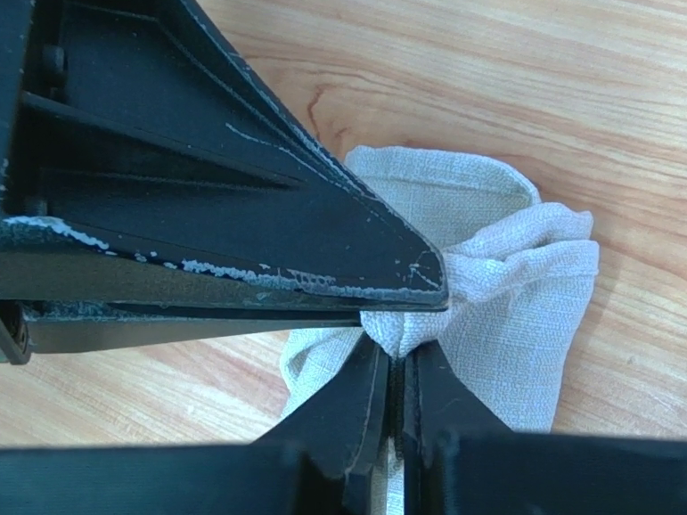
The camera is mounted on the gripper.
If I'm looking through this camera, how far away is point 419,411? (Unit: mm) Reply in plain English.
Somewhere near 91 mm.

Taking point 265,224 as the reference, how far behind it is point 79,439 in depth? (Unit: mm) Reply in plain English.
Around 120 mm, I think.

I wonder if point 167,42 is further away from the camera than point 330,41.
no

